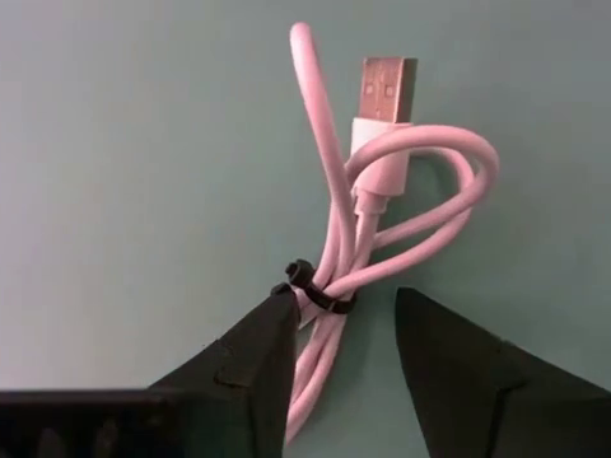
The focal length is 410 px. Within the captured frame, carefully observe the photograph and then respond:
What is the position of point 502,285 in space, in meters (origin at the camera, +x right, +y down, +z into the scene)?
(0.063, 0.018, 0.130)

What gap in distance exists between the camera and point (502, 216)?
13.0 centimetres

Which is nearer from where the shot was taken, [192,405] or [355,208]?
[192,405]

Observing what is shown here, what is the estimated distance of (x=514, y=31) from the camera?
12.9 cm

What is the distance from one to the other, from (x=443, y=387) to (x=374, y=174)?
0.053 meters

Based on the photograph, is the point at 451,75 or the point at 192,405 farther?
the point at 451,75

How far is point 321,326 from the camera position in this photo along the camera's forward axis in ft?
0.381

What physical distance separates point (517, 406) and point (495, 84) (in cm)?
10.9

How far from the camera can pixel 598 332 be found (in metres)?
0.123

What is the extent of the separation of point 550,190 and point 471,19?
6.0 cm

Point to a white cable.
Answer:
(377, 218)

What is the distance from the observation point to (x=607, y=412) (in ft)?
0.133

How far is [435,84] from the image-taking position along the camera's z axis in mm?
134

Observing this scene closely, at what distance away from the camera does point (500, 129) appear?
130 mm

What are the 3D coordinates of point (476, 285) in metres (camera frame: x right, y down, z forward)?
(0.055, 0.018, 0.130)

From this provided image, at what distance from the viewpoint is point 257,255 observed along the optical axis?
0.148 meters

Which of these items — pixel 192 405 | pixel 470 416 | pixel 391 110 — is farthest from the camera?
pixel 391 110
